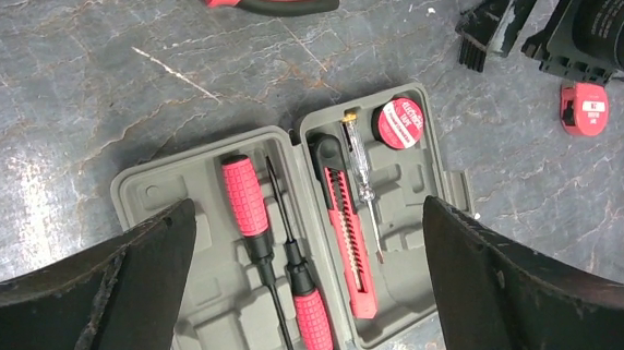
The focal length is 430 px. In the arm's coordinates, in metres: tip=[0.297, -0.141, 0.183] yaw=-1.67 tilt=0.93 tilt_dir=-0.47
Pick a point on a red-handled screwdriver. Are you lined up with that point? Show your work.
Red-handled screwdriver: at (243, 188)
Where the gripper would land if it went straight down: (208, 178)
Gap right in the picture ≈ 0.020 m
Gap up in the picture ≈ -0.006 m
Picture right, in the arm's axes = (cos(yaw), sin(yaw)) = (cos(-1.67), sin(-1.67)) = (-0.099, -0.995)
Picture up, in the arm's axes = (-sin(yaw), cos(yaw)) = (0.995, -0.099)
Move = gap right × picture right + gap up × picture up = 0.020 × (-0.099, -0.995) + (-0.006) × (0.995, -0.099) = (-0.008, -0.019) m
Goal = tip + move = (0.297, -0.141) + (-0.008, -0.019) = (0.289, -0.160) m
Distance to move = √((-0.008)² + (-0.019)²) = 0.021 m
Lined up (within 0.02 m)? 0.021 ≥ 0.02, so no
